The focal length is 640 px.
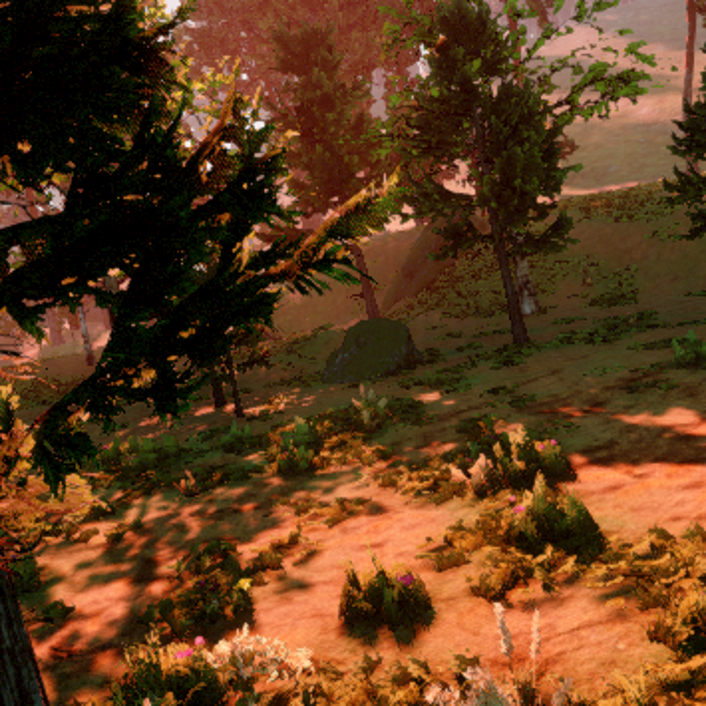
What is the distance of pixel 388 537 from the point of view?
248 inches

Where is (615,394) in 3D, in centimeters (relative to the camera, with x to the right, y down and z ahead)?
(397, 61, 949)

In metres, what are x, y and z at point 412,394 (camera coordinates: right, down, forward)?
(1.25, 0.82, 13.07)

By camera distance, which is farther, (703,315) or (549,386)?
(703,315)

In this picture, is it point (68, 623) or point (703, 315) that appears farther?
point (703, 315)

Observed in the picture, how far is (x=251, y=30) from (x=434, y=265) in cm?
2734

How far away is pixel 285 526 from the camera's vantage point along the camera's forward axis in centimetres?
729

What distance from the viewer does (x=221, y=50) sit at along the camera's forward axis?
49857 mm

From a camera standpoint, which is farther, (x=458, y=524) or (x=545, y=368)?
(x=545, y=368)

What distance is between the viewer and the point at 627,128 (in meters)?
53.2

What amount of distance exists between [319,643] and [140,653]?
122cm

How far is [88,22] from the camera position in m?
3.23

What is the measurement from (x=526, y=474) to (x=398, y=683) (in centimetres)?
340

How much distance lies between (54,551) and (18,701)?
5.93 metres

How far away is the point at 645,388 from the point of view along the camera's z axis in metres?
9.44

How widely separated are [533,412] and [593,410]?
93 cm

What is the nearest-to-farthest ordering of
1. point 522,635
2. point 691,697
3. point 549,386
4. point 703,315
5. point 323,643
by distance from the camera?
point 691,697, point 522,635, point 323,643, point 549,386, point 703,315

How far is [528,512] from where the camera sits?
18.1 feet

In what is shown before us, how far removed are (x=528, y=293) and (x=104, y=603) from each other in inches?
715

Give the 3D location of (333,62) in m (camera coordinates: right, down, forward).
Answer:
(-0.81, -12.57, 26.87)

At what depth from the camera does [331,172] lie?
83.8ft

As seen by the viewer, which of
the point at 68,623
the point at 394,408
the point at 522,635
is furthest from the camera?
the point at 394,408

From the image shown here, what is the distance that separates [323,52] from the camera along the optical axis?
26.6m
